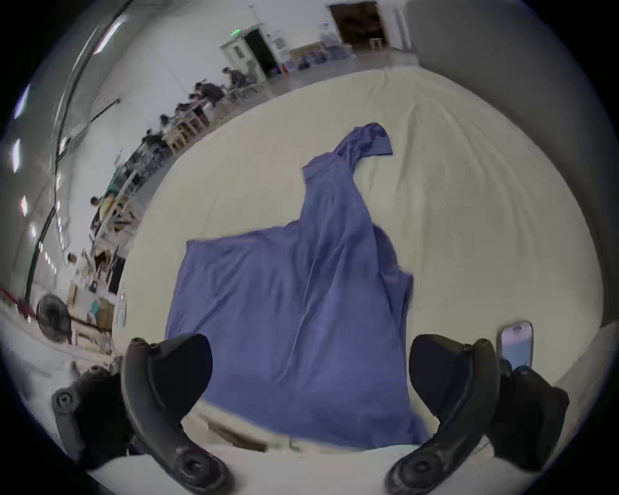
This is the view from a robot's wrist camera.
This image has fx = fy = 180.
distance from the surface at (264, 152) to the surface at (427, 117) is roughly 509 millimetres
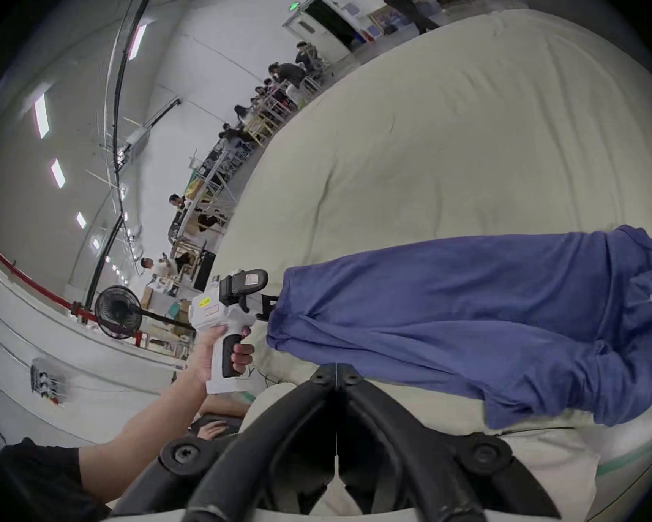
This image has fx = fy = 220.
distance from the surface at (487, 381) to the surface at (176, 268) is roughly 4576 millimetres
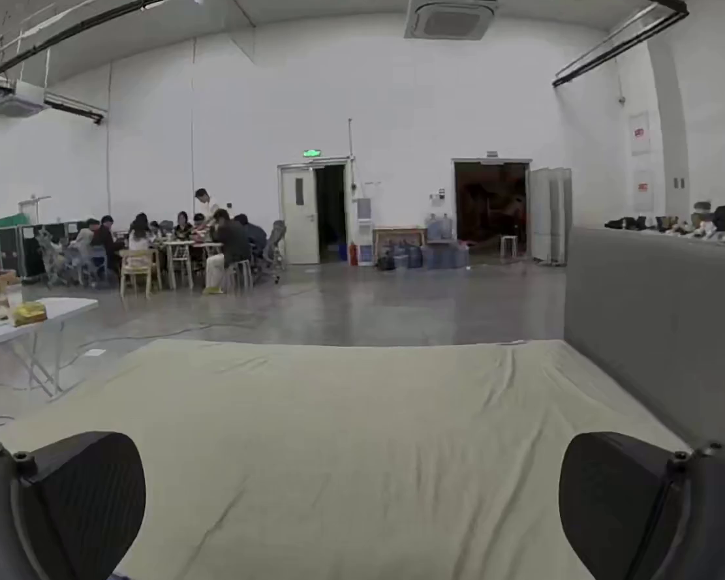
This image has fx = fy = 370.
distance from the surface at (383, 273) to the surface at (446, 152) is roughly 2752 millimetres
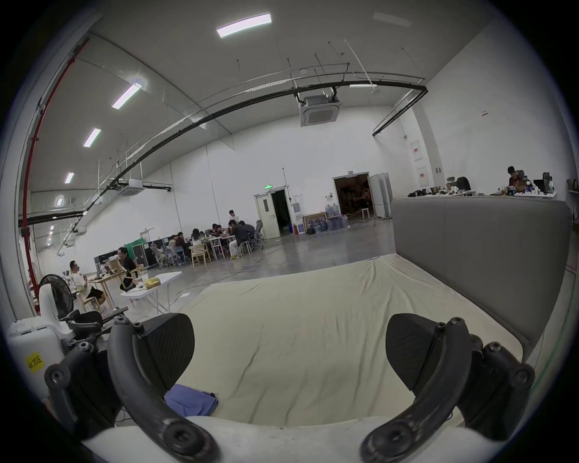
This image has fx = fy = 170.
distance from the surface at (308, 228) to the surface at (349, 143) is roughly 4133 millimetres
